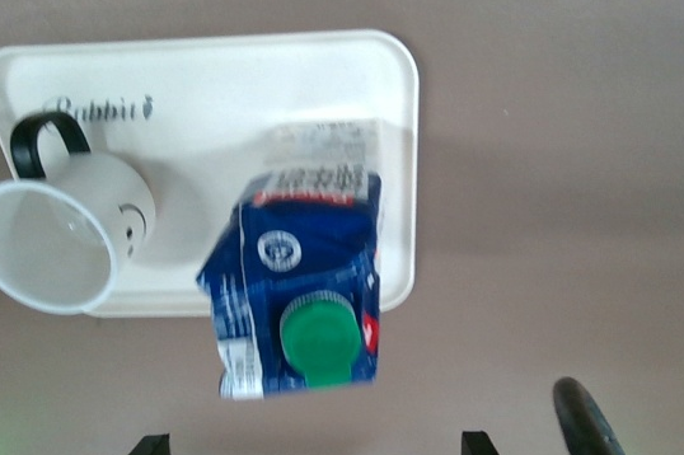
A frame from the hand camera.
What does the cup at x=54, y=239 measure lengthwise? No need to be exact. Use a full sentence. The estimated length of the cup at x=54, y=239 is 116 millimetres.
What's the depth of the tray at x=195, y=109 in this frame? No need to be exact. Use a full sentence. The distance between the lens and the tray at x=195, y=109 is 352 millimetres.
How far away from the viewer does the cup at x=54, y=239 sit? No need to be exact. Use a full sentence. The cup at x=54, y=239 is at a depth of 358 millimetres.
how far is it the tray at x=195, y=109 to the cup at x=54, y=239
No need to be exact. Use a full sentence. From the tray at x=195, y=109 to the cup at x=54, y=239 it is 141 millimetres.
